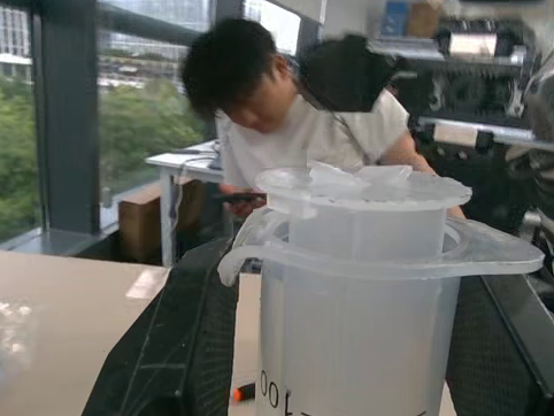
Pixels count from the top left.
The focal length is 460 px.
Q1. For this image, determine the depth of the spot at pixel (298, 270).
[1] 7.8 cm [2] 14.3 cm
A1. 1

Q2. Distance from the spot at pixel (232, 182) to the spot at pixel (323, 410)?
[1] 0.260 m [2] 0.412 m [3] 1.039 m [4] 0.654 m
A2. 3

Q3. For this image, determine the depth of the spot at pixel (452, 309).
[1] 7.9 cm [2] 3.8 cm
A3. 1

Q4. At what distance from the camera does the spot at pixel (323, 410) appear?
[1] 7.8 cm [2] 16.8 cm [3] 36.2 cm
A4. 1

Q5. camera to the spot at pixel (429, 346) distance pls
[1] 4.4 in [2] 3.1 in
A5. 2

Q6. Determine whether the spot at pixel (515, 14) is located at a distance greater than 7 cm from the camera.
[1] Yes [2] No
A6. 1

